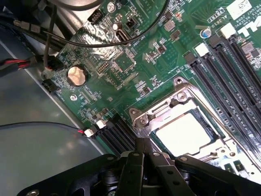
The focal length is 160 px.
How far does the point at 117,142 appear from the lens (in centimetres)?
18.8

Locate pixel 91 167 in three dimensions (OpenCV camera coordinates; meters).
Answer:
(-0.023, 0.040, 0.094)

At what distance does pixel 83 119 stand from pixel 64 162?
55 millimetres

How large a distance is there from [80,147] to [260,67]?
0.188m

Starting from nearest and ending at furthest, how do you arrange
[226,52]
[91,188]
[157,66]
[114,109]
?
[91,188] < [226,52] < [157,66] < [114,109]

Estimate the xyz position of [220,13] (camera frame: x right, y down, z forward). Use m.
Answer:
(0.070, -0.068, 0.124)

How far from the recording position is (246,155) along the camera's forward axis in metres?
0.161

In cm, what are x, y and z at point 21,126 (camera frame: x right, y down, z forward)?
(-9.6, 2.3, 14.1)

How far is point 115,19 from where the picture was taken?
14.4 centimetres

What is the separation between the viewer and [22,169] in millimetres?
125

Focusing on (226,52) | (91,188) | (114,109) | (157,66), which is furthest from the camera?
(114,109)

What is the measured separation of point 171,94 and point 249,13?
0.280 ft

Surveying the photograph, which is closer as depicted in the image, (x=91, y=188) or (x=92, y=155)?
(x=91, y=188)

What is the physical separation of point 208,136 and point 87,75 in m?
0.137

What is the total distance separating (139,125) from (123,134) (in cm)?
2.4

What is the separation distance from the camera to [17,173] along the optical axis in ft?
0.397

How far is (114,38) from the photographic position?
0.150 metres

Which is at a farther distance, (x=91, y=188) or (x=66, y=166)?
(x=66, y=166)

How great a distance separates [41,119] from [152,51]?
12.8 centimetres

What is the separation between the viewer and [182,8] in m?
0.129

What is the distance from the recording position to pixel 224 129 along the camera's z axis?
0.155 meters

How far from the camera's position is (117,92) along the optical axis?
0.170 m
